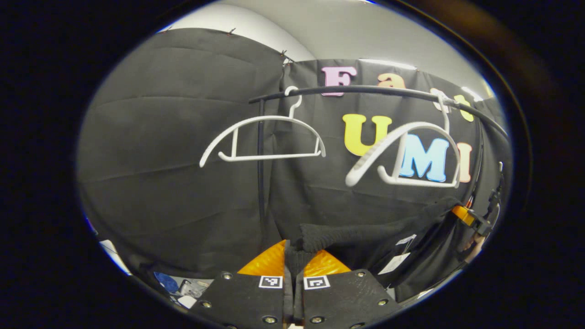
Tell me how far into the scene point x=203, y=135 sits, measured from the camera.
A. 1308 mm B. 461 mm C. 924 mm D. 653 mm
D.
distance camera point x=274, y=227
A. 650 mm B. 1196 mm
B.
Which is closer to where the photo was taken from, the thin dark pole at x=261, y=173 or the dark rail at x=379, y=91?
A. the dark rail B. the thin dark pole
A.
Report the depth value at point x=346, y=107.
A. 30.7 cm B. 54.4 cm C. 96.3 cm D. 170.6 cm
C.
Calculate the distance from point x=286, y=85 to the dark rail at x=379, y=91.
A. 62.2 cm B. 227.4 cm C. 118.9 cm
C.
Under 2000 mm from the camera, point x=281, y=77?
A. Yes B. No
A.
